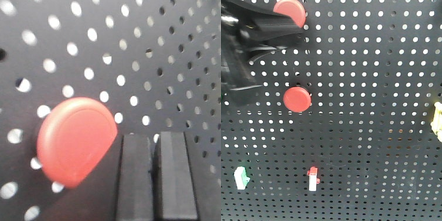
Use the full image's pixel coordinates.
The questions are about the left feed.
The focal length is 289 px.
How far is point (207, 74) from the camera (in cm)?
24.8
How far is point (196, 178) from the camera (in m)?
0.082
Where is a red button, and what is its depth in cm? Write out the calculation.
Location: (76, 140)
Opposite edges: (44, 173), (102, 104)
Size in pixels = sqrt((102 - 44)**2 + (173 - 104)**2) = 90 px
Actual size ~ 4.1 cm
Depth = focal length * actual size / size in pixels = 289 * 4.1 / 90 = 13.2 cm
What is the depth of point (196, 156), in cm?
9.4
